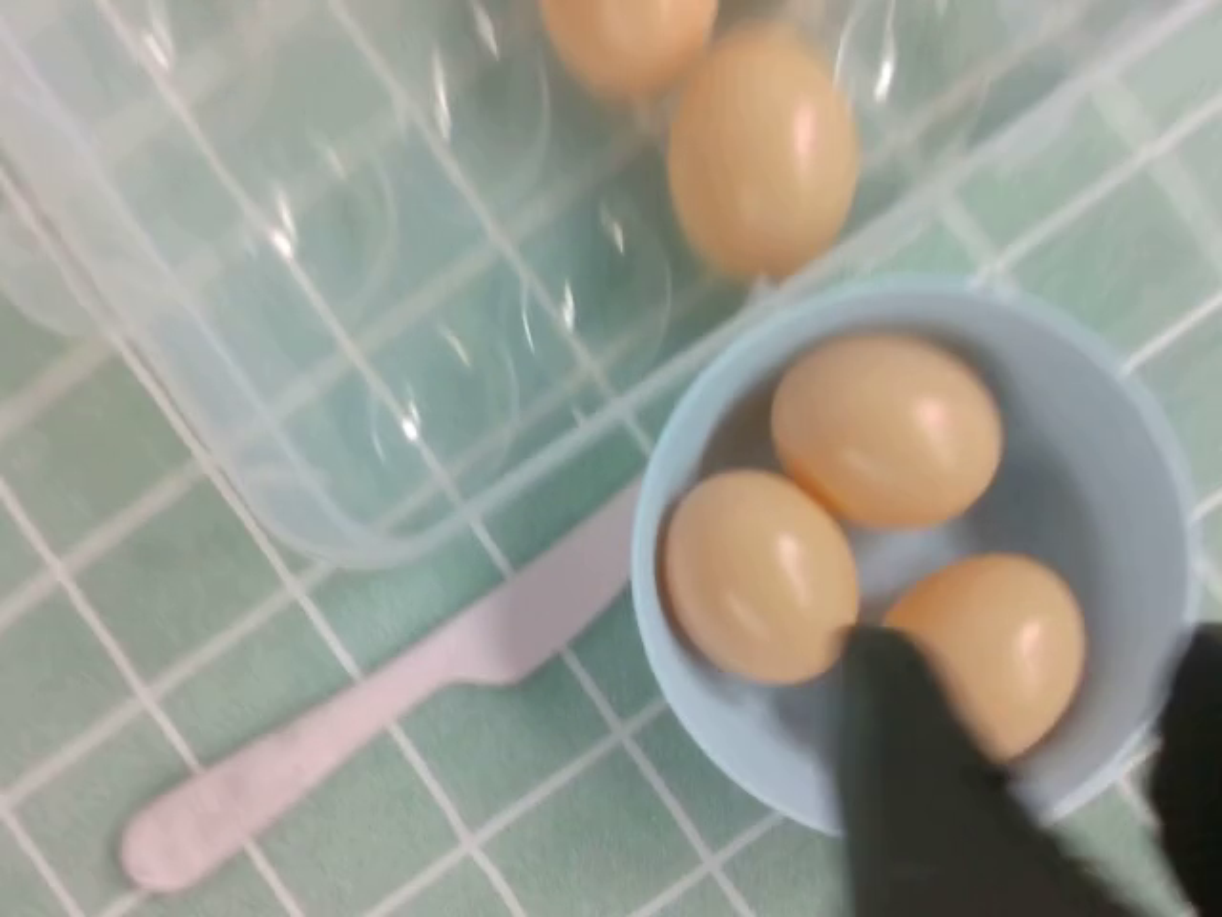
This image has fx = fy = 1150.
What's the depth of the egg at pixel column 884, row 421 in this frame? ~24.5 centimetres
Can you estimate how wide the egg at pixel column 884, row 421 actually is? ~4.9 centimetres
